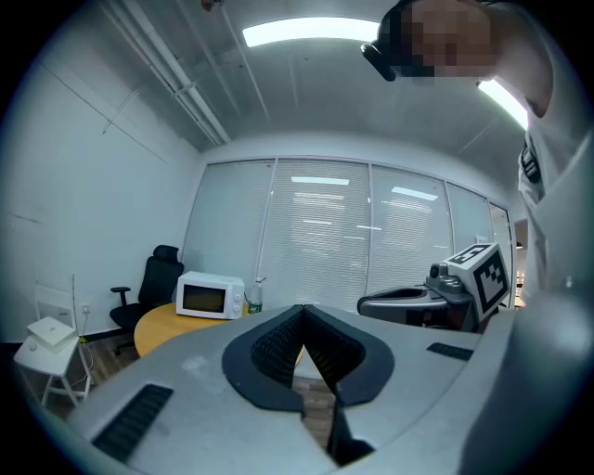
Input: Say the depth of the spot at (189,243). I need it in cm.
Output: 154.9 cm from the camera.
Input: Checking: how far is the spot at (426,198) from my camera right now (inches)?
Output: 50.2 in.
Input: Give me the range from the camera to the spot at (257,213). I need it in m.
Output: Looks like 1.496 m.
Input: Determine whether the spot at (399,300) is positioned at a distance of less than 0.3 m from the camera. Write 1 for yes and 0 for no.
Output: 1
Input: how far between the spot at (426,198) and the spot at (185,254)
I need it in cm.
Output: Roughly 306.8 cm.
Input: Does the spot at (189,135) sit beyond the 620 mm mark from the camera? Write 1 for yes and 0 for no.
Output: 1
